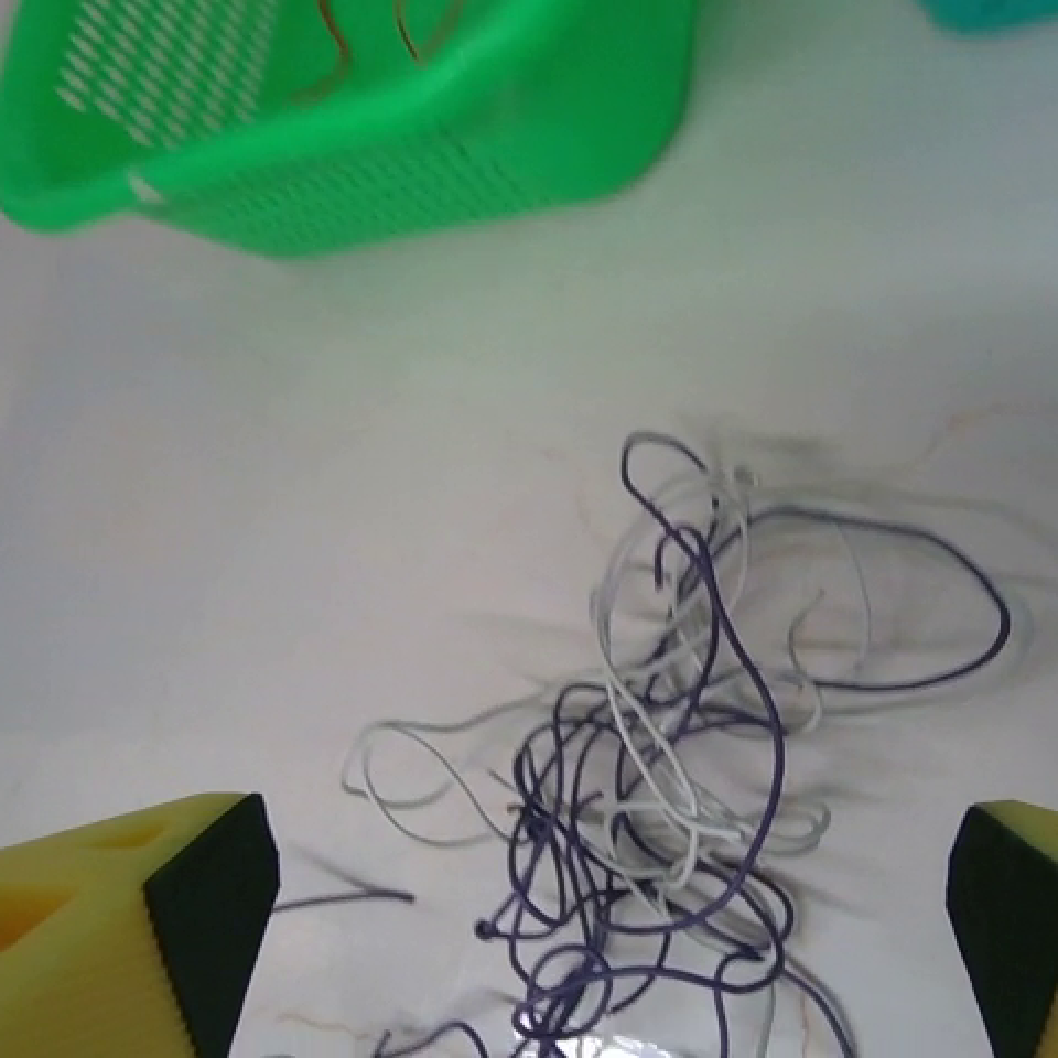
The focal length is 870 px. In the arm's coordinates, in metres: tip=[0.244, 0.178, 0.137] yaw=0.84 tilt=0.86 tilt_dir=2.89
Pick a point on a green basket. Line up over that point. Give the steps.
Green basket: pixel (195, 115)
Going straight down, the gripper lands at: (870, 802)
Gap right in the picture ≈ -0.241 m
Gap up in the picture ≈ 0.263 m
Picture right, in the arm's axes = (cos(yaw), sin(yaw)) = (cos(0.84), sin(0.84)) = (0.667, 0.745)
Picture up, in the arm's axes = (-sin(yaw), cos(yaw)) = (-0.745, 0.667)
Move = gap right × picture right + gap up × picture up = -0.241 × (0.667, 0.745) + 0.263 × (-0.745, 0.667) = (-0.357, -0.004) m
Target = tip + move = (0.244, 0.178) + (-0.357, -0.004) = (-0.113, 0.174) m
Length of the move = √((-0.357)² + (-0.004)²) = 0.357 m
Lined up before the move (within 0.02 m)? 0.357 ≥ 0.02, so no
